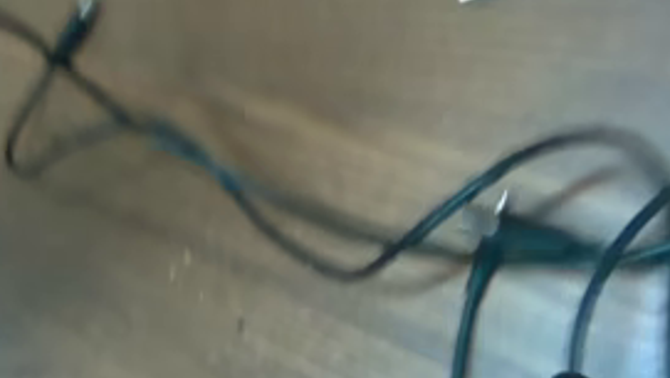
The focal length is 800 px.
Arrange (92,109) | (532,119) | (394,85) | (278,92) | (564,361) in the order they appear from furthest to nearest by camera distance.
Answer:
(92,109) > (278,92) > (394,85) > (532,119) > (564,361)

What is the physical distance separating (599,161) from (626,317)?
0.06m

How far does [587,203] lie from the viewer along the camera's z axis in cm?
31.6

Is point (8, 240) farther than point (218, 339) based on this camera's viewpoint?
Yes

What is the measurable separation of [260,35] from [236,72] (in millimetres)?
22

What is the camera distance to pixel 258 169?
0.38 meters

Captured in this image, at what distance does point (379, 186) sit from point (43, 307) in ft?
0.64

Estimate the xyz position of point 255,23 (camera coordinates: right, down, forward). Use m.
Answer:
(-0.041, -0.085, 0.402)

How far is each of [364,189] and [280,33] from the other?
0.313 feet

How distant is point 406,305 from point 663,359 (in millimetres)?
93

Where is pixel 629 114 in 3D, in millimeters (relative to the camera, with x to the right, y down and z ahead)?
(110, -29, 317)

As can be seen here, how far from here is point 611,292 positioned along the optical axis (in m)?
0.30

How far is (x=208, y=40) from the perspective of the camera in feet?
1.35

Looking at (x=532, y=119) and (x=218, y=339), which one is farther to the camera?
(x=218, y=339)

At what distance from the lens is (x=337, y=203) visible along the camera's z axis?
359mm

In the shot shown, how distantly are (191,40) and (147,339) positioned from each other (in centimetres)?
15.5

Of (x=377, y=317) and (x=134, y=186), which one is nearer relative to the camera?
(x=377, y=317)

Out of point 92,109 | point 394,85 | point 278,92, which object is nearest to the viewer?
point 394,85

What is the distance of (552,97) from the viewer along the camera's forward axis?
1.085 ft

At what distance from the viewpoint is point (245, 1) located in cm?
40.9

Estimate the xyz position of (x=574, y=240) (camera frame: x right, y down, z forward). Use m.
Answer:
(0.088, 0.018, 0.315)

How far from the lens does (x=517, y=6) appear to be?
34.6 cm

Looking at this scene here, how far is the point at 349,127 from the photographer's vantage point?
1.198 feet
